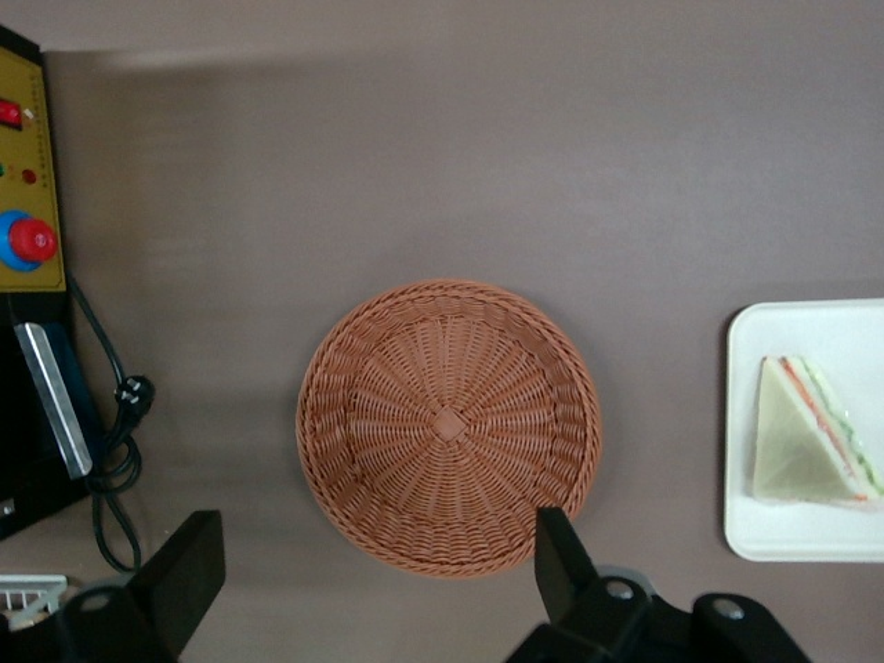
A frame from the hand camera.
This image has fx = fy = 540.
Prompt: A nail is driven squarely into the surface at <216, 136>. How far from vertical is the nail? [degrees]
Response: about 0 deg

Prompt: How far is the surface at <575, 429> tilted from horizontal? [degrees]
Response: about 53 deg

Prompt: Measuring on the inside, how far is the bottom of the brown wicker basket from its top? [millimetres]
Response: about 45 mm

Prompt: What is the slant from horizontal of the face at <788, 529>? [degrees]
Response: about 0 deg

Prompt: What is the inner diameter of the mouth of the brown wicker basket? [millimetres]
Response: about 275 mm

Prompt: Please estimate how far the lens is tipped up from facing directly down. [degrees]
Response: about 7 deg

